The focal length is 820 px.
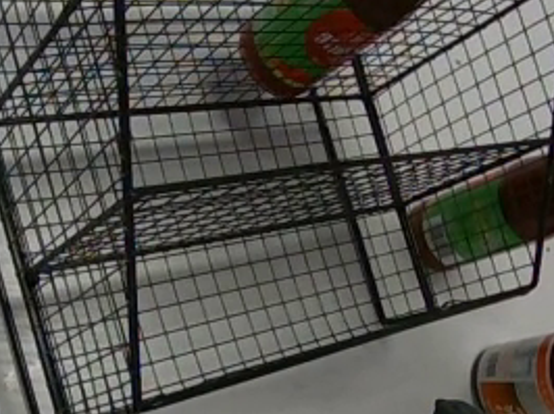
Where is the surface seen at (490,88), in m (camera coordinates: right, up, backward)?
(0.170, 0.093, -0.682)

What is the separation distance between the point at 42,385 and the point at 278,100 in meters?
0.229

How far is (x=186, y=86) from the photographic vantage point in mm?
496

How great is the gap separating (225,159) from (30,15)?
0.144 m

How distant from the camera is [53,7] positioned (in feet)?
1.519

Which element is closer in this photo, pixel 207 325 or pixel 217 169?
pixel 207 325

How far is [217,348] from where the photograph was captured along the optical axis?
1.501ft

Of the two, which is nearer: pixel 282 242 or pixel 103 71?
pixel 103 71

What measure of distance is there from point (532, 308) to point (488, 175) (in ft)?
0.515

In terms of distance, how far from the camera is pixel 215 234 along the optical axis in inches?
18.22

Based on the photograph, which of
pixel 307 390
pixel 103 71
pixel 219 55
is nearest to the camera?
pixel 103 71

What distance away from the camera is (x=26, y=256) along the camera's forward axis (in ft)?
1.224

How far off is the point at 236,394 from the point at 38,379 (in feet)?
0.382

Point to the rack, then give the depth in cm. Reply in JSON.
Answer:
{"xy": [213, 127], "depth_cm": 50.3}

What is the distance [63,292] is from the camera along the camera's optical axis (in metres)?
0.415

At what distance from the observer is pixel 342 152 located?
1.848 ft

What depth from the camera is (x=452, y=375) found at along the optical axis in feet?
1.844

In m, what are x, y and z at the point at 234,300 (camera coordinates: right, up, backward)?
(-0.025, -0.055, -0.474)
